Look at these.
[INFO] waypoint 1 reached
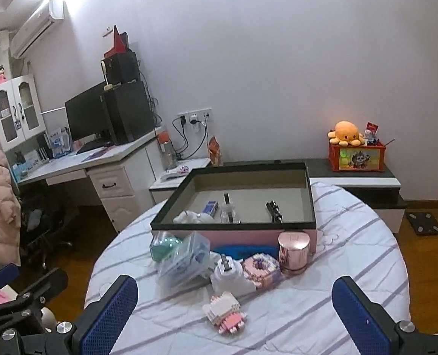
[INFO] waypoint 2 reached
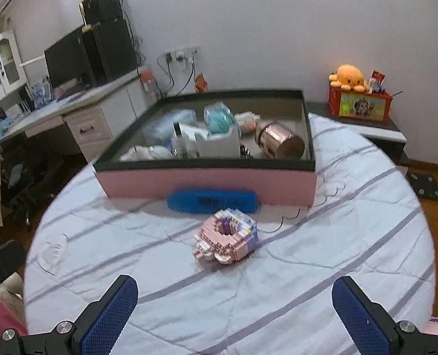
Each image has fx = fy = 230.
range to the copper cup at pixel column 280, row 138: 27.7 centimeters
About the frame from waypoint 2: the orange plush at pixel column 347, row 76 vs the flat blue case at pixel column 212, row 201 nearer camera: the flat blue case
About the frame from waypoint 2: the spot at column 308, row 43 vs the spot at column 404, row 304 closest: the spot at column 404, row 304
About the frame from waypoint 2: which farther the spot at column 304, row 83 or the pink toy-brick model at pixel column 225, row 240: the spot at column 304, row 83
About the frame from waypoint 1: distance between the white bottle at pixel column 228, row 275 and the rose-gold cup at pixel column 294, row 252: 9.3 centimeters
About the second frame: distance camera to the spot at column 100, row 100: 103.3 centimeters
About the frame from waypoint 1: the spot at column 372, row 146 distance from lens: 109.6 centimeters
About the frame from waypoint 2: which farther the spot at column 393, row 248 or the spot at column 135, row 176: the spot at column 135, row 176
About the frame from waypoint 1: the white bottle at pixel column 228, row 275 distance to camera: 27.2 centimeters
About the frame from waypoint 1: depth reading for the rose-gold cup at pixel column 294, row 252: 28.6 centimeters
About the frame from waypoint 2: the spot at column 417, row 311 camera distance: 11.9 centimeters
